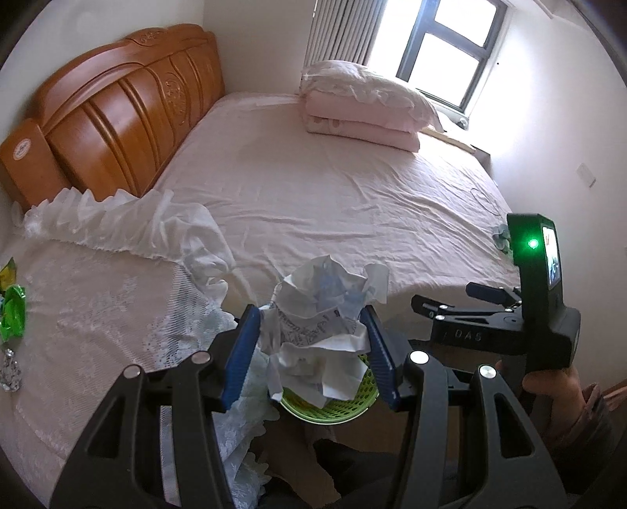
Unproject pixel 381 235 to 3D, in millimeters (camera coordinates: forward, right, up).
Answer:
(766, 238, 63)

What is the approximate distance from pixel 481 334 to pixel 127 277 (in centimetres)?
34.9

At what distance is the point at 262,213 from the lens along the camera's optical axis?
0.74 m

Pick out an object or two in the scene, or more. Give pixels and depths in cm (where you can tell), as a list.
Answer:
- carved wooden headboard (117, 105)
- window (450, 47)
- vertical blind (341, 27)
- pillow (358, 82): 89.6 cm

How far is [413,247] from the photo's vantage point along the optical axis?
0.76m

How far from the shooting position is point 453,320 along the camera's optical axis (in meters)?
0.15

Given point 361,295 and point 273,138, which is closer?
point 361,295

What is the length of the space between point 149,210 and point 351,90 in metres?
1.02

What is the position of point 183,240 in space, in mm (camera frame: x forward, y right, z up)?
(257, -147, 17)

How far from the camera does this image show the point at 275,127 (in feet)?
3.54

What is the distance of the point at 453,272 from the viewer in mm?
718

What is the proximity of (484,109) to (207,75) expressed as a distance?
2.50m

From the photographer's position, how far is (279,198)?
79.2 centimetres

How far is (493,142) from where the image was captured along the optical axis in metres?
1.59

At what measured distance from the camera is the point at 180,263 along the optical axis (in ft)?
0.81

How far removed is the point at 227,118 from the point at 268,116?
22.2 centimetres

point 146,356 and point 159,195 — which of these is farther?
point 159,195

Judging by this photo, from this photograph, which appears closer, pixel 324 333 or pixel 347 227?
pixel 324 333
